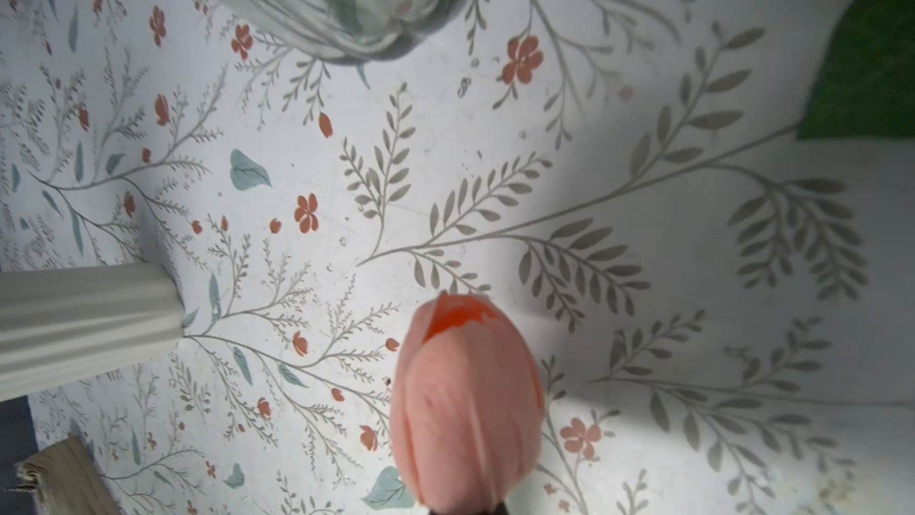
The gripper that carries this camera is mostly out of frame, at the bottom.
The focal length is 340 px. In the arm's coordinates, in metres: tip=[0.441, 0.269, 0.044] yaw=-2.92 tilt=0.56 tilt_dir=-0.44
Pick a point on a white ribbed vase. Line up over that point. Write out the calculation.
White ribbed vase: pixel (86, 322)
Going straight down, the gripper lands at: (513, 437)
Offset right in the image ≈ -0.219 m
Offset up in the image ≈ 0.026 m
Image right, in the arm's axes = (cos(yaw), sin(yaw)) = (cos(-2.92), sin(-2.92)) = (-0.976, -0.220)
Image up, in the arm's axes = (-sin(yaw), cos(yaw)) = (0.220, -0.976)
Move = offset right × image right + offset up × image up = -0.219 × (-0.976, -0.220) + 0.026 × (0.220, -0.976) = (0.219, 0.023) m
Goal = tip + move = (0.441, 0.269) + (0.219, 0.023) = (0.660, 0.292) m
Distance to move = √(0.219² + 0.023²) = 0.220 m
Lined up to begin with (within 0.02 m)? 0.220 ≥ 0.02, so no
